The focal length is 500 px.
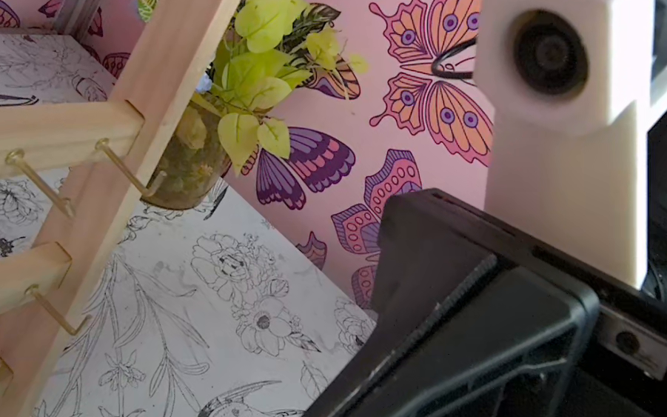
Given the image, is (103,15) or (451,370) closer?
(451,370)

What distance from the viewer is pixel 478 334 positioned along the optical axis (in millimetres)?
127

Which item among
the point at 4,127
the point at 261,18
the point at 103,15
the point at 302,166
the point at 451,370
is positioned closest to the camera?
the point at 451,370

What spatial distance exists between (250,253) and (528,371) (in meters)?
0.575

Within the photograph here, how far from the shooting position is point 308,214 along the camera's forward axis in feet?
2.563

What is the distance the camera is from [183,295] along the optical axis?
1.857 feet

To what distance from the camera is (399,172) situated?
28.04 inches

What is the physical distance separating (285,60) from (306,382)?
353 mm

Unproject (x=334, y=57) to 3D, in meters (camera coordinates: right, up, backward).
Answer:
(0.002, 0.168, -0.583)

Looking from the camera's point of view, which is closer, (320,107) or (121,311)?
(121,311)

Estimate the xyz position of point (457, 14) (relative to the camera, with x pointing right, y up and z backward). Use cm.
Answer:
(16.3, 23.9, -62.9)

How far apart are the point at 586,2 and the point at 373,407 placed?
10.0cm

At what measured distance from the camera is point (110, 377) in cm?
45.2

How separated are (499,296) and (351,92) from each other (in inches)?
23.57

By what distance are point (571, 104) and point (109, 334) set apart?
18.22 inches

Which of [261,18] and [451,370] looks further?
[261,18]

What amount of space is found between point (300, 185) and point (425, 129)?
21.0cm

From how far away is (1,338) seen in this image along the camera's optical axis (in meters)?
0.309

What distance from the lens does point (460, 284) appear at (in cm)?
13.8

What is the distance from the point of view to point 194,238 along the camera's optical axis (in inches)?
25.08

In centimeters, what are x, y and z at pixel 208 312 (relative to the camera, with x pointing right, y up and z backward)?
(-13.5, -10.5, -56.7)

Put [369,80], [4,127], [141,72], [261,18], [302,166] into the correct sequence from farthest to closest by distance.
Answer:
[302,166]
[369,80]
[261,18]
[141,72]
[4,127]

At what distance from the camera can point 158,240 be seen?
601mm
